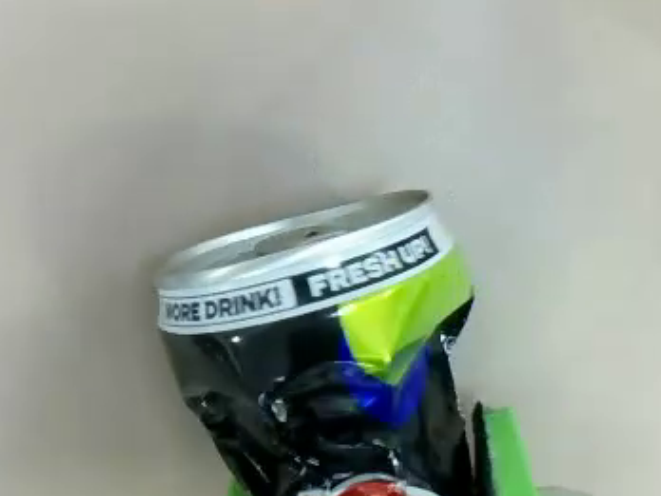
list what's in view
crushed drink can, green gripper fingers, pale surface

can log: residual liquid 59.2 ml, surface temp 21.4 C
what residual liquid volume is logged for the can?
The logged residual liquid is 59.2 ml.

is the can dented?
yes, it's crushed

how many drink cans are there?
There is one drink can.

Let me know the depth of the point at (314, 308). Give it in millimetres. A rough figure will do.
107

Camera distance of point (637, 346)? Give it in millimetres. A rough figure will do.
167

